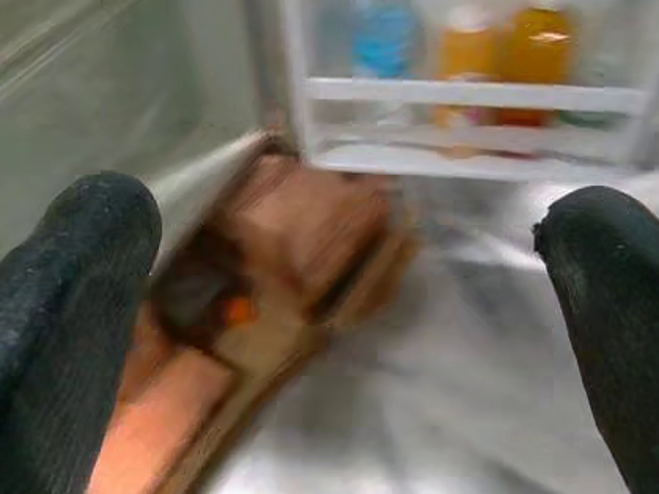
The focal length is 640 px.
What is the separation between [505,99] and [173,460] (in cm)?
54.6

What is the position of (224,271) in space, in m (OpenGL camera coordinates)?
(-0.152, -0.034, -0.925)

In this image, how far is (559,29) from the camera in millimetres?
575

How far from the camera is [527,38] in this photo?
0.586 meters

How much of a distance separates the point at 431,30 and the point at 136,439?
1.881 ft

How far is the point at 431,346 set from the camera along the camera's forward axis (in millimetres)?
910

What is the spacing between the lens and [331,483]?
2.677 feet

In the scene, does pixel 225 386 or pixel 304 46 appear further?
pixel 225 386

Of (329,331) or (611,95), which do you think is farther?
(329,331)

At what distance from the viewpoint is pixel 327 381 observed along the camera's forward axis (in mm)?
892

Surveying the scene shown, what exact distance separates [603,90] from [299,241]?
0.377m

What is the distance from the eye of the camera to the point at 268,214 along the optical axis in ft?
2.651

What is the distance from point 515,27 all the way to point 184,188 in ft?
1.368

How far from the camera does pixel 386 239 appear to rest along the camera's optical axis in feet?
3.126

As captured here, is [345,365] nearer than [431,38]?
No

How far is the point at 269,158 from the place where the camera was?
2.771 feet

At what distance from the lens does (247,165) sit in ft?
2.726

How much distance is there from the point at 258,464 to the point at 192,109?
0.462 meters

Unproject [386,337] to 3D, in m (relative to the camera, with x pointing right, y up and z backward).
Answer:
(0.078, -0.126, -0.923)

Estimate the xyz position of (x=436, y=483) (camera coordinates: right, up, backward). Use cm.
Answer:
(12.8, -28.4, -81.1)

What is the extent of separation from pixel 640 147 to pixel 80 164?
1.872 feet
